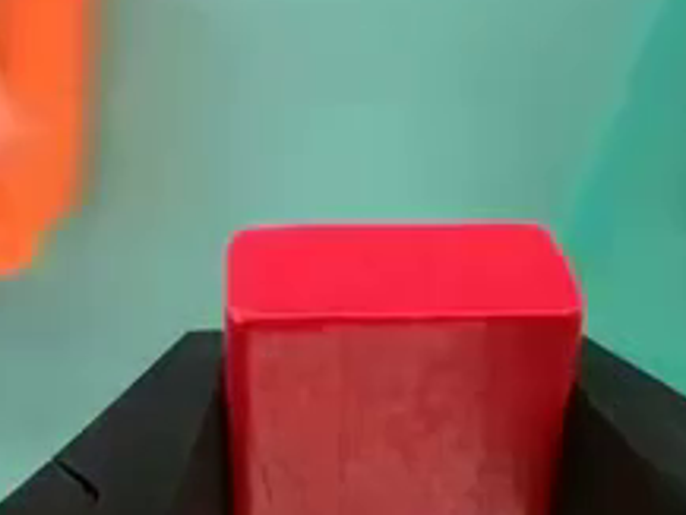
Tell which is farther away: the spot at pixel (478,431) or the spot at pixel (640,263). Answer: The spot at pixel (640,263).
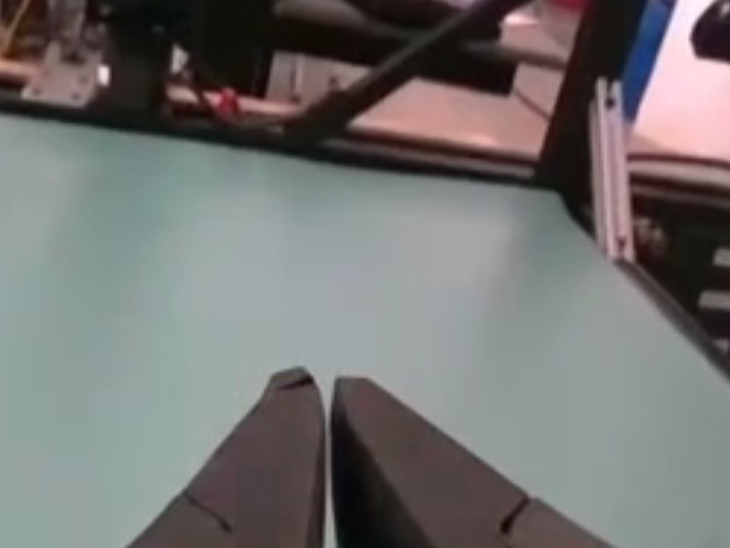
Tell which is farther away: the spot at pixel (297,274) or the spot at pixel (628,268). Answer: The spot at pixel (628,268).
